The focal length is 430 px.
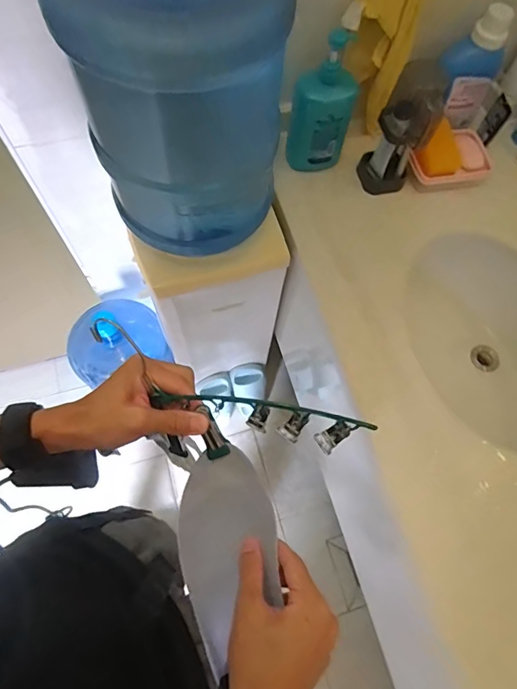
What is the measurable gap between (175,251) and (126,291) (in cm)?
59.4

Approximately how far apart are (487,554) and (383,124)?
3.598 feet

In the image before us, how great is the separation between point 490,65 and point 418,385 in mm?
690

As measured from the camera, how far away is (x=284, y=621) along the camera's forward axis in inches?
12.76

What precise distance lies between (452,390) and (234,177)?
740mm

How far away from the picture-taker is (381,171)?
80.3 centimetres

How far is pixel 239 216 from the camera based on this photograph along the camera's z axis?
66.7 cm

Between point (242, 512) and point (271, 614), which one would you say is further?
point (242, 512)

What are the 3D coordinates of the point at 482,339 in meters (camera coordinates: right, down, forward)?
(0.471, -0.011, 0.911)

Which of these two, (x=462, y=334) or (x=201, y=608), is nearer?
(x=201, y=608)

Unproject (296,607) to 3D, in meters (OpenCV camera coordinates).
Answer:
(0.029, 0.201, 0.330)

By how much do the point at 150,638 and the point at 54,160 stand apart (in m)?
0.864

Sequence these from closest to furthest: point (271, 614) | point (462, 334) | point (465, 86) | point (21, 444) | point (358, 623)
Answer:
point (271, 614)
point (21, 444)
point (465, 86)
point (462, 334)
point (358, 623)

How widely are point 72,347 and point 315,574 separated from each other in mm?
982

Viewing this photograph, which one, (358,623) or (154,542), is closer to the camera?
(154,542)

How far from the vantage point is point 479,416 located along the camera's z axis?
100.9 centimetres

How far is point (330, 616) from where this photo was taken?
1.073ft

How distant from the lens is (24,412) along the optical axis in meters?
0.378

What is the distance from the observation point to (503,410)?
36.53 inches

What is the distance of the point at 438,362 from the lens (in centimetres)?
102.0

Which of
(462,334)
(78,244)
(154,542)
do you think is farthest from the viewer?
(78,244)

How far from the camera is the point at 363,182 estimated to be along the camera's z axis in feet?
2.763

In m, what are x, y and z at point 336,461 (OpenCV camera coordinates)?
(0.258, 0.385, 1.430)
